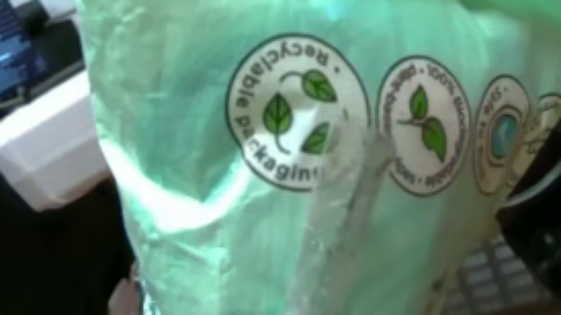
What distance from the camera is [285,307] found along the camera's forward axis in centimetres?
7.2

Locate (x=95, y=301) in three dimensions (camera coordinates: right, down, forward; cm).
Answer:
(-11.4, 8.9, 40.8)

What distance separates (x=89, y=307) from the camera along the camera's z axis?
0.41 metres

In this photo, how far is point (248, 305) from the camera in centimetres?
7.3

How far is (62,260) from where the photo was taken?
394 millimetres

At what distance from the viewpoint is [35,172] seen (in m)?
0.37

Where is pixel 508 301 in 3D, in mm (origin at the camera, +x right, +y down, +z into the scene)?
(251, 159, 724)

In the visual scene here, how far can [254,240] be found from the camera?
0.07m

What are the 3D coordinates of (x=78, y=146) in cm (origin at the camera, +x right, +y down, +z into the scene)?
(-11.2, -0.6, 37.0)

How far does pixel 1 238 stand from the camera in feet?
1.28

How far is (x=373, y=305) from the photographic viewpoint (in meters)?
0.08

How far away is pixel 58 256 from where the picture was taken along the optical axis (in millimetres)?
394

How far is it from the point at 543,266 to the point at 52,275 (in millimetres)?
279
